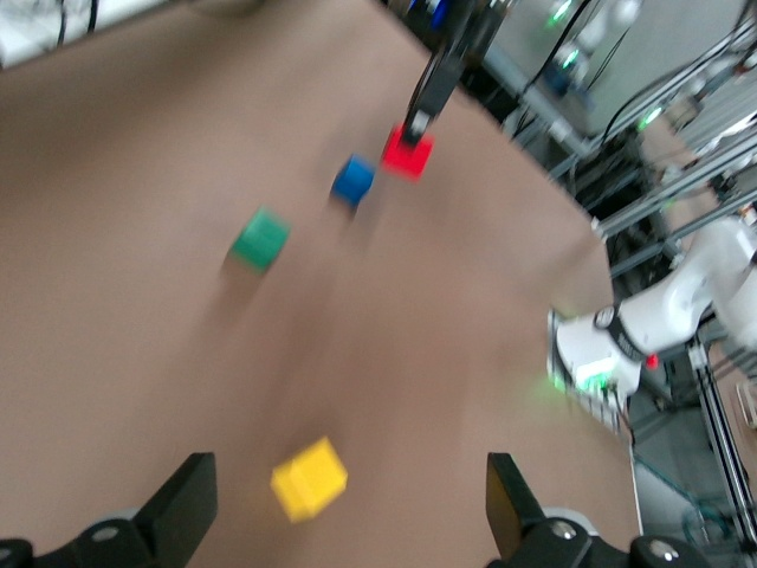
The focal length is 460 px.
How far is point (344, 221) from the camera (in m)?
0.753
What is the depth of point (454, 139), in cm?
116.9
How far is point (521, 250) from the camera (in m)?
1.100
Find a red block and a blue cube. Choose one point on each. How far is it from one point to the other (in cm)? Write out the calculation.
Red block: at (400, 159), depth ≈ 59.5 cm
Blue cube: at (353, 182), depth ≈ 74.7 cm
Offset in the image plane ≈ 7.1 cm
Depth offset = 74.7 − 59.5 = 15.2 cm
Straight-line distance = √(offset in the image plane² + depth offset²) = √(7.1² + 15.2²) = 16.8 cm
